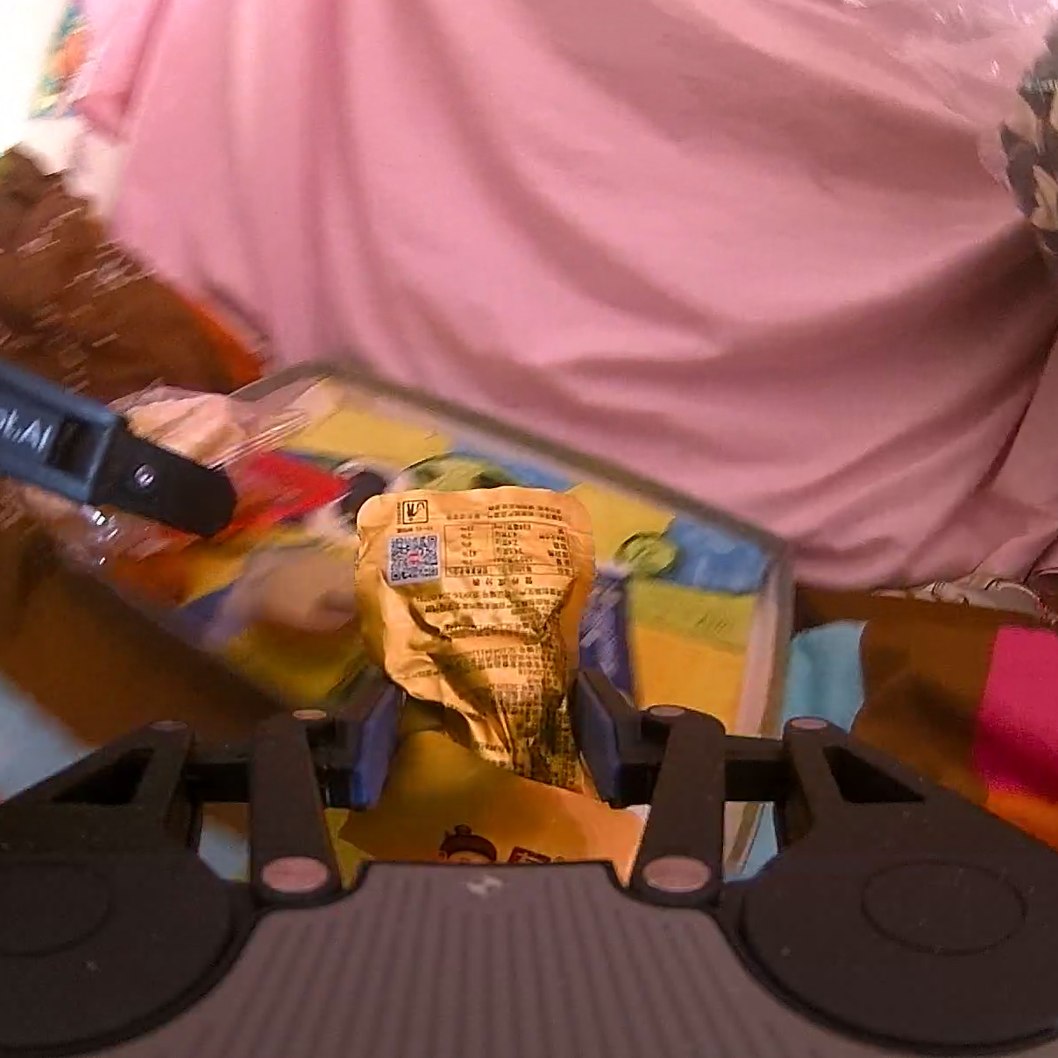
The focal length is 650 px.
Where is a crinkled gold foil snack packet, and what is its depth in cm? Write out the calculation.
Pixel: (481, 612)
Endpoints: (372, 628), (577, 639)
Apparent span = √((577 - 372)² + (639 - 628)²) = 205 px
Real span ≈ 4.5 cm
Distance from the camera = focal length × real span / apparent span = 650 × 4.5 / 205 = 14.3 cm
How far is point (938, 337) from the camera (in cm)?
35.0
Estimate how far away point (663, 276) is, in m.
0.38
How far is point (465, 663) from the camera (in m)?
0.13
